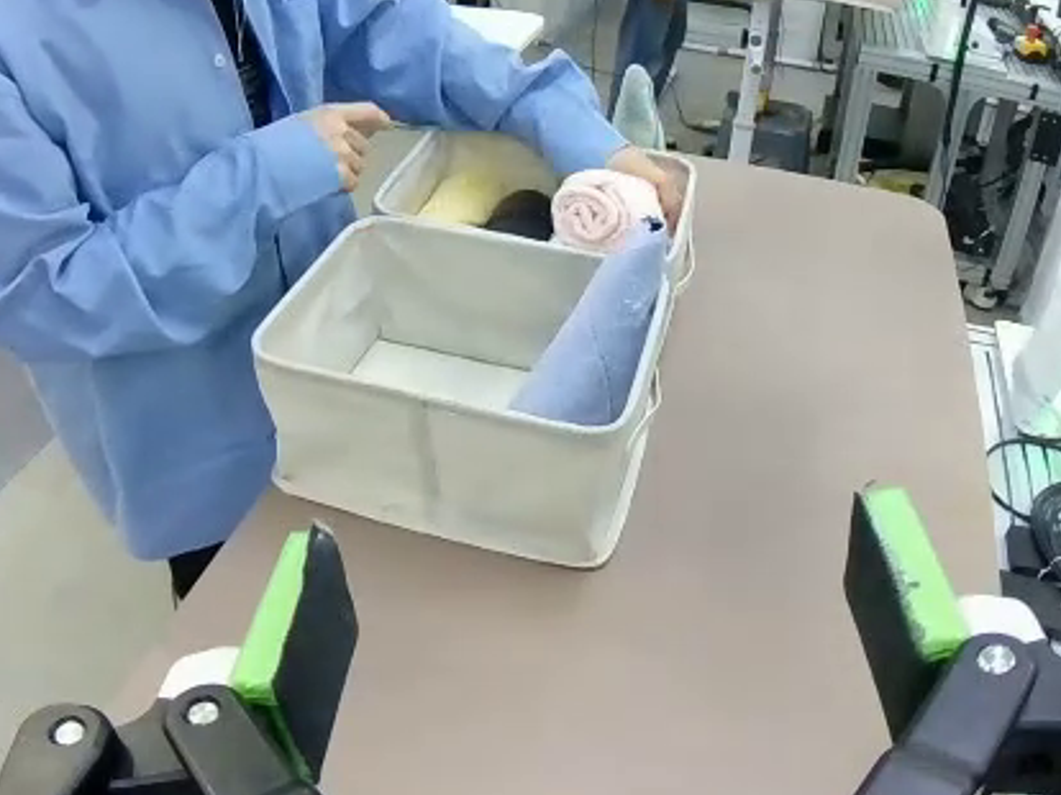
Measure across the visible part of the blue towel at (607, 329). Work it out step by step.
Physical size ≈ 6.1 cm
Edge pixels: (575, 310), (643, 351)
Size in the image = √((643 - 575)² + (351 - 310)²) = 79 px
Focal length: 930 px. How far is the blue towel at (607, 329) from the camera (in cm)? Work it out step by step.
Distance from the camera = focal length × physical size / size in the image = 930 × 6.1 / 79 = 71.8 cm
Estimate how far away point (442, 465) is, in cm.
65.2
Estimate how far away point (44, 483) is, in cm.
185.4
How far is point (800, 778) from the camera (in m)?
0.519
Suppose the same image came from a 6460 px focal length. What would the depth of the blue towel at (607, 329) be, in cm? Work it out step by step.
Distance from the camera = focal length × physical size / size in the image = 6460 × 6.1 / 79 = 498.8 cm
